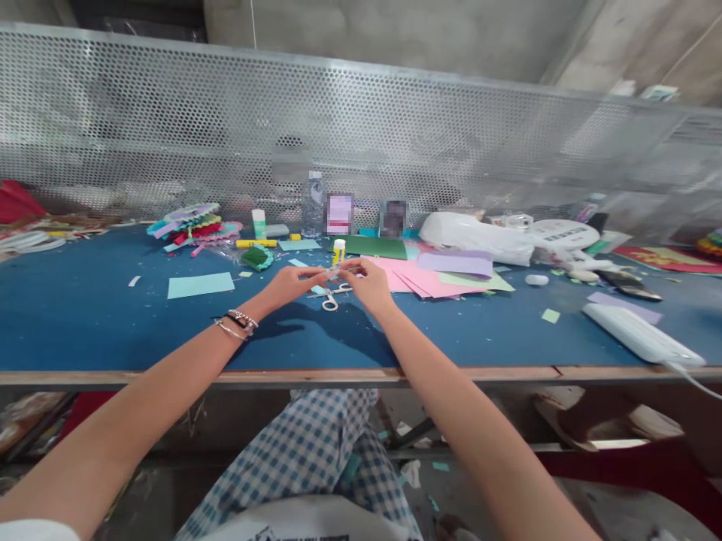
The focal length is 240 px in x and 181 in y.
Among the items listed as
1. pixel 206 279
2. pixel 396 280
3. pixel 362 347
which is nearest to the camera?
pixel 362 347

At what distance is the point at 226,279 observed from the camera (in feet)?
1.449

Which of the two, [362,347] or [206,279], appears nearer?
[362,347]

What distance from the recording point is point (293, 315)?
38.4 centimetres

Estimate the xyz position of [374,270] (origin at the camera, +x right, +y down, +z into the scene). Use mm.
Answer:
(18, 0, 366)

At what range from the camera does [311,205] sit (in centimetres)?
68.2

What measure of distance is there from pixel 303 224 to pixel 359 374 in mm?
571

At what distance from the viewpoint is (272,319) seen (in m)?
0.372

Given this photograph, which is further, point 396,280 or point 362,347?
point 396,280

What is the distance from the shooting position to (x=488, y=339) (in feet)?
1.360

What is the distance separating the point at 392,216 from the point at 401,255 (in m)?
0.198

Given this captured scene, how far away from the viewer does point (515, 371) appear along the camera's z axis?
36.6cm

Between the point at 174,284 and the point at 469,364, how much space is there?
526 millimetres

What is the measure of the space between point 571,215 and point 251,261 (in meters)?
0.977

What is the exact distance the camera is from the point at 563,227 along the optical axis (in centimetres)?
75.7

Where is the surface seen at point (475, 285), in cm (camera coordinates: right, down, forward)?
(24.7, 4.3, 55.7)

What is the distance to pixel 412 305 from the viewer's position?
18.08 inches

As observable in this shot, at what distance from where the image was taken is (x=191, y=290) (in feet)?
1.295

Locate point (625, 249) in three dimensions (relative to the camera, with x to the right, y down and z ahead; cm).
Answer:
(95.4, -10.3, 99.8)

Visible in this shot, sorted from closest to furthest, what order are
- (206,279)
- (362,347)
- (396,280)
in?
1. (362,347)
2. (206,279)
3. (396,280)

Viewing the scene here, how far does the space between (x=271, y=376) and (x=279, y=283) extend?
16.0 cm

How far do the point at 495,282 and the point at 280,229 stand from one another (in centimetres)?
57.9
